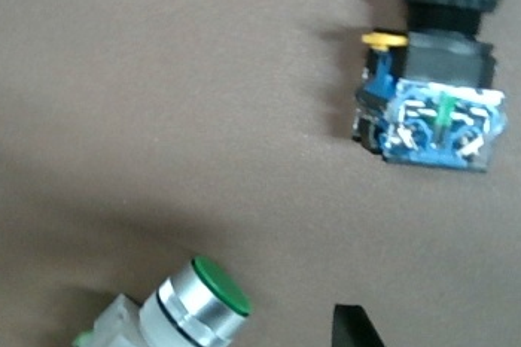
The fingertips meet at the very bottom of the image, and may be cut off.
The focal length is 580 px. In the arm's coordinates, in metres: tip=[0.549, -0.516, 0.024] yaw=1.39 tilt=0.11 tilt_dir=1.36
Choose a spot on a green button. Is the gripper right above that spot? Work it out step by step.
Green button: pixel (210, 273)
Where the gripper would land: (163, 333)
Gap right in the image ≈ 0.015 m
Gap up in the image ≈ 0.014 m
Image right, in the arm's axes = (cos(yaw), sin(yaw)) = (cos(1.39), sin(1.39)) = (0.180, 0.984)
Image up, in the arm's axes = (-sin(yaw), cos(yaw)) = (-0.984, 0.180)
Move = gap right × image right + gap up × image up = 0.015 × (0.180, 0.984) + 0.014 × (-0.984, 0.180) = (-0.011, 0.017) m
Target = tip + move = (0.549, -0.516) + (-0.011, 0.017) = (0.538, -0.499) m
Length of the move = √((-0.011)² + 0.017²) = 0.02025 m
Lined up (within 0.02 m)? 0.02025 ≥ 0.02, so no
